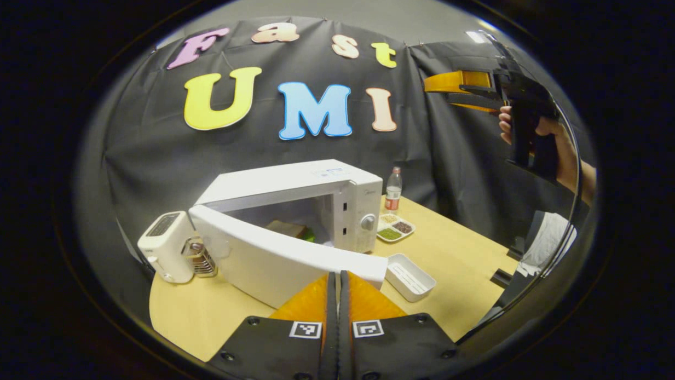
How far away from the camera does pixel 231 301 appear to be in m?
0.30

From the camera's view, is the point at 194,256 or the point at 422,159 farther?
the point at 422,159

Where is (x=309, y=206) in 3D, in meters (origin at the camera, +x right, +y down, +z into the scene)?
(-0.099, 0.067, 0.612)

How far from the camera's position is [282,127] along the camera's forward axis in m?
0.69

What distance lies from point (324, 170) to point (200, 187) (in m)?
0.53

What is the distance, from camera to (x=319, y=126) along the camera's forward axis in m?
0.78

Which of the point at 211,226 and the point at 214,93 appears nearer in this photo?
the point at 211,226

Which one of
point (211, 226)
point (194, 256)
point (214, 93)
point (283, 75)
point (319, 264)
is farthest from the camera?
point (283, 75)

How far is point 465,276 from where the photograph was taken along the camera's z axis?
14.73 inches

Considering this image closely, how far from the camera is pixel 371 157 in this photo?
0.96 metres

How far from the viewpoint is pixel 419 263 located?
0.47 meters

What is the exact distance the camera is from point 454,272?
1.324ft

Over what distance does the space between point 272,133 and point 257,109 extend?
0.14 metres

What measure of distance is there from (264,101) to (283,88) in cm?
11.6

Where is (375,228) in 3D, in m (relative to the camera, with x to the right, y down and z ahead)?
(0.113, 0.127, 0.495)

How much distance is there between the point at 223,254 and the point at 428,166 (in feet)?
3.94

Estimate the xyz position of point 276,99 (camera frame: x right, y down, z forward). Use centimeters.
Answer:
(-26.5, -45.7, 64.4)

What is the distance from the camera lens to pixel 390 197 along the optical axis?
2.425 feet

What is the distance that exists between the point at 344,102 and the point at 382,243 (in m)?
0.77

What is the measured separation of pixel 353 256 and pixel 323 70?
94.1 cm

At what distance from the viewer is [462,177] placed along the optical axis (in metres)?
0.92

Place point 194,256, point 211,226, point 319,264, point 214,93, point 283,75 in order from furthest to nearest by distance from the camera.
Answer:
point 283,75, point 214,93, point 194,256, point 211,226, point 319,264
